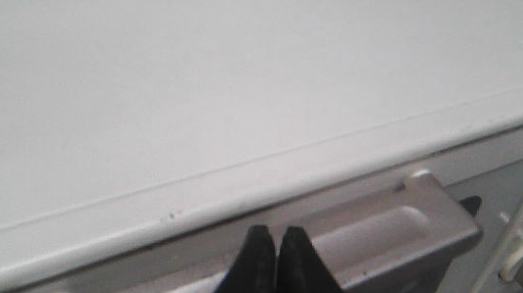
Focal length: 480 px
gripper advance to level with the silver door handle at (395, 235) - 2 cm
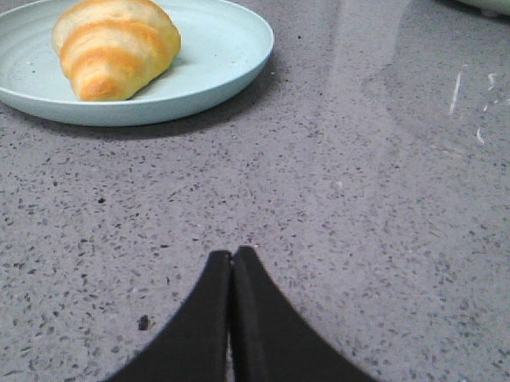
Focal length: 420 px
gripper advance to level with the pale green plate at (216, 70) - 21 cm
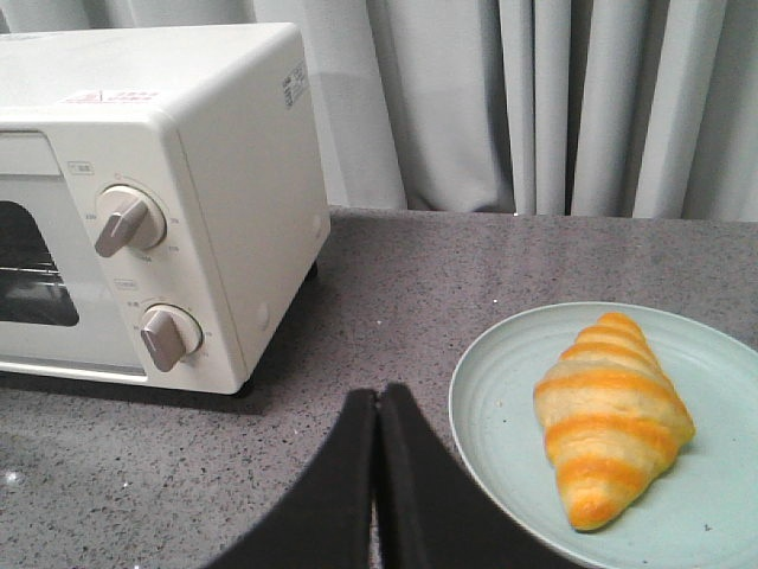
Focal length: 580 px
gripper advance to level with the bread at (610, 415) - 16 cm
